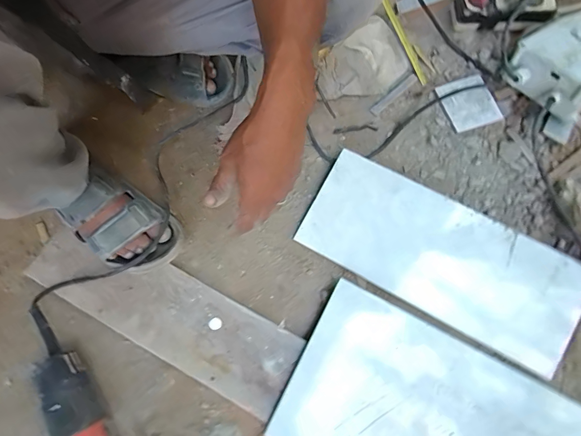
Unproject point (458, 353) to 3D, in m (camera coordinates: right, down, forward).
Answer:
(0.230, 0.186, 0.489)

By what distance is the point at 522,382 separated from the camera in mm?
484

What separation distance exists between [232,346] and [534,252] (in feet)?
1.473

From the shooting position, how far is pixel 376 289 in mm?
519

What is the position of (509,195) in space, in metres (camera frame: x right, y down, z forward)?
(0.347, -0.037, 0.570)

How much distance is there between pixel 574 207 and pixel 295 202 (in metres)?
0.410

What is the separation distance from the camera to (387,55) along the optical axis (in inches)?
24.02

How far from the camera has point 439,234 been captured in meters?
0.525

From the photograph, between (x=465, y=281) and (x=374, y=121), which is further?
(x=374, y=121)

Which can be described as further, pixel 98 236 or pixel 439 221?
pixel 439 221

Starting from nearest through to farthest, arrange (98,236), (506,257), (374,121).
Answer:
(98,236), (506,257), (374,121)

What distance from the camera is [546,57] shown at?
547mm

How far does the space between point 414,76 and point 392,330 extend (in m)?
0.435

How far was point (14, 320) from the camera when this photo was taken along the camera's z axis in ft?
1.639

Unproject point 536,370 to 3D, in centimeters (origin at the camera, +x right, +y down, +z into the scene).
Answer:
(33.4, 20.7, 48.9)

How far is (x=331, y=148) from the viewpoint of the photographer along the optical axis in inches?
23.21

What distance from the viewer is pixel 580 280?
50.1cm

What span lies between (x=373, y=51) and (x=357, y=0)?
10.55 inches

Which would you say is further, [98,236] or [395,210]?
[395,210]

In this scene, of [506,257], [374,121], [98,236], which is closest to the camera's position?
[98,236]

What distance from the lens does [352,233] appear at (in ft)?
1.750

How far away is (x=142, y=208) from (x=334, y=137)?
0.328 m

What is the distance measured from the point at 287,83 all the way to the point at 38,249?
18.96 inches
